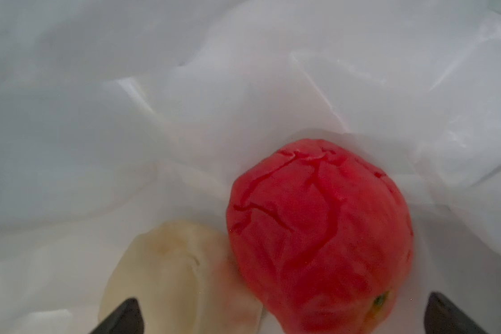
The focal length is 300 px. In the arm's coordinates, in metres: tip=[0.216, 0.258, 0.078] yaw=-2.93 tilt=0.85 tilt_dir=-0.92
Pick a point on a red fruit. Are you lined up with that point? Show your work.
Red fruit: pixel (318, 214)
Going straight down, the gripper lands at: (298, 297)
Offset right in the picture ≈ 0.008 m
Offset up in the picture ≈ 0.028 m
Picture right, in the arm's axes = (cos(yaw), sin(yaw)) = (cos(-2.93), sin(-2.93)) = (-0.978, -0.210)
Picture up, in the arm's axes = (-sin(yaw), cos(yaw)) = (0.210, -0.978)
Move = offset right × picture right + offset up × picture up = 0.008 × (-0.978, -0.210) + 0.028 × (0.210, -0.978) = (-0.002, -0.029) m
Goal = tip + move = (0.216, 0.258) + (-0.002, -0.029) = (0.214, 0.229) m
Length of the move = √((-0.002)² + (-0.029)²) = 0.029 m
Lined up (within 0.02 m)? 0.029 ≥ 0.02, so no
